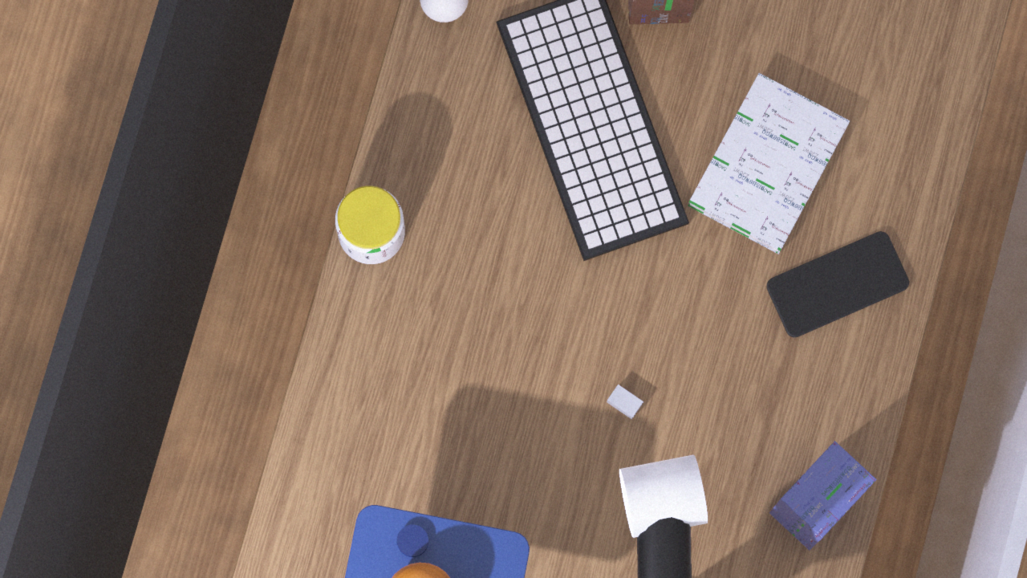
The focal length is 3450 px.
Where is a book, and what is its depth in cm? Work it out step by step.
Pixel: (769, 163)
Edge pixels: (732, 230), (804, 97)
Size in the image = √((804 − 732)² + (230 − 97)²) = 151 px
Physical size ≈ 17.8 cm
Distance = focal length × physical size / size in the image = 3450 × 17.8 / 151 = 406.7 cm
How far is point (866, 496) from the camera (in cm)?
396.2
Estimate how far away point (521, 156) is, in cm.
402.4
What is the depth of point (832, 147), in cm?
400.6
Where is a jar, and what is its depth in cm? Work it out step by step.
Pixel: (370, 225)
Edge pixels: (337, 231), (403, 218)
Size in the image = √((403 − 337)² + (231 − 218)²) = 67 px
Physical size ≈ 7.6 cm
Distance = focal length × physical size / size in the image = 3450 × 7.6 / 67 = 391.3 cm
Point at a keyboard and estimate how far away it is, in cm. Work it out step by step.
Pixel: (592, 124)
Edge pixels: (540, 141), (644, 103)
Size in the image = √((644 − 540)² + (141 − 103)²) = 111 px
Physical size ≈ 13.0 cm
Distance = focal length × physical size / size in the image = 3450 × 13.0 / 111 = 404.1 cm
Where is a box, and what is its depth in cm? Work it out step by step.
Pixel: (822, 495)
Edge pixels: (802, 476), (843, 515)
Size in the image = √((843 − 802)² + (515 − 476)²) = 57 px
Physical size ≈ 6.2 cm
Distance = focal length × physical size / size in the image = 3450 × 6.2 / 57 = 375.3 cm
